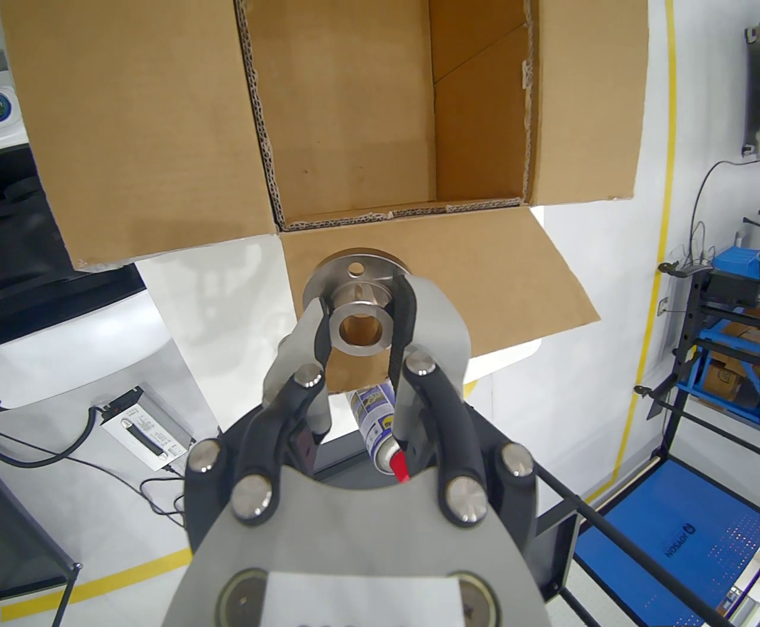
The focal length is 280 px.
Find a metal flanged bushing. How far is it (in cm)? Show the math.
Position in the image: (354, 281)
Edges: (339, 349), (363, 249)
Size in the image = √((363 - 339)² + (349 - 249)²) = 103 px
Real size ≈ 4.7 cm
Depth = focal length × real size / size in the image = 280 × 4.7 / 103 = 12.8 cm
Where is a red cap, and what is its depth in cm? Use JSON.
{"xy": [396, 462], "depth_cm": 29.4}
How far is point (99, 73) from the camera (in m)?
0.134
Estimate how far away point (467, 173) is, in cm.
32.8
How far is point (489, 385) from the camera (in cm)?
142.1
